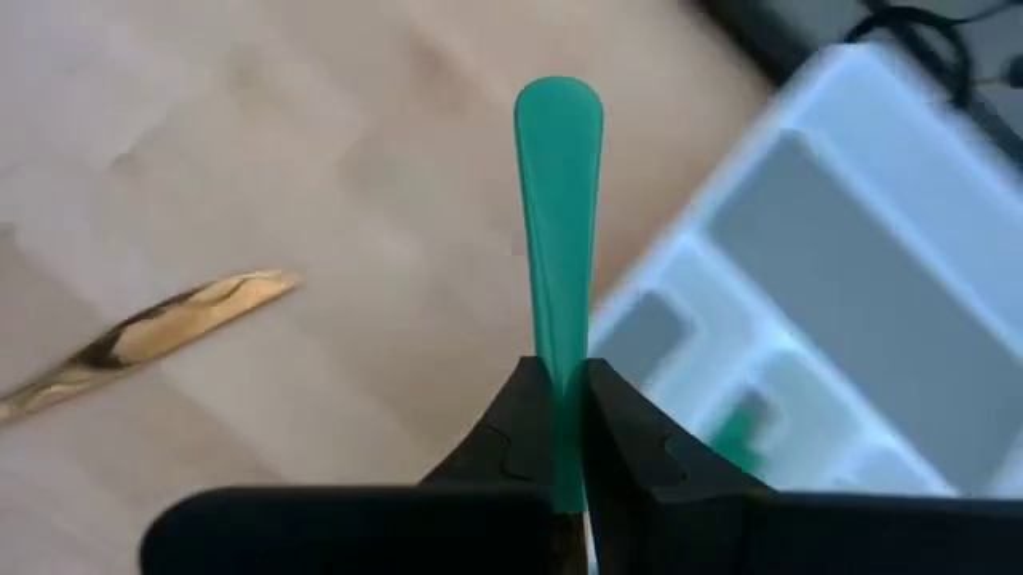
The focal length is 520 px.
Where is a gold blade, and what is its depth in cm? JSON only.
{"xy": [186, 317], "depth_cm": 21.3}
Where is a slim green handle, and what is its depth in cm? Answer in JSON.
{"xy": [560, 114], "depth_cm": 12.2}
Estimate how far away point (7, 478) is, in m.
0.20
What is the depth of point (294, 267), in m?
0.22
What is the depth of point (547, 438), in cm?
7.0
